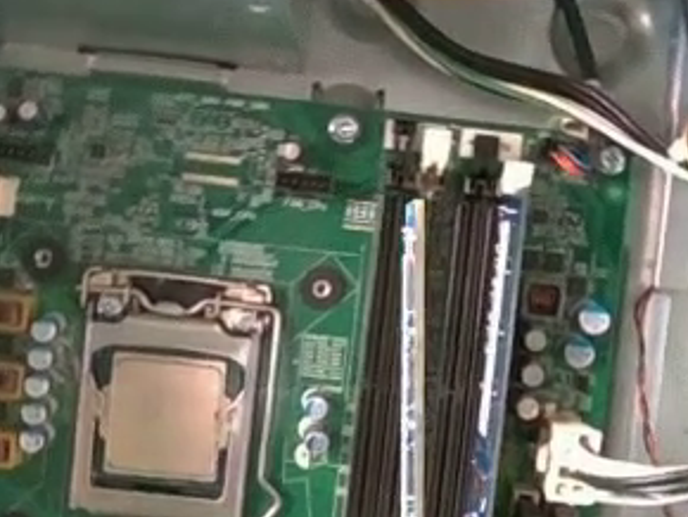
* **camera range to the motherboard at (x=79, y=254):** 255 mm
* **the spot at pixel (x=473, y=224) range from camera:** 243 mm
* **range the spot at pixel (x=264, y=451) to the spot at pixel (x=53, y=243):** 80 mm
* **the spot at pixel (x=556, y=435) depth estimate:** 236 mm
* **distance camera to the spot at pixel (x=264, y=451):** 254 mm
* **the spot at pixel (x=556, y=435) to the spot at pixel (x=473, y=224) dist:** 57 mm
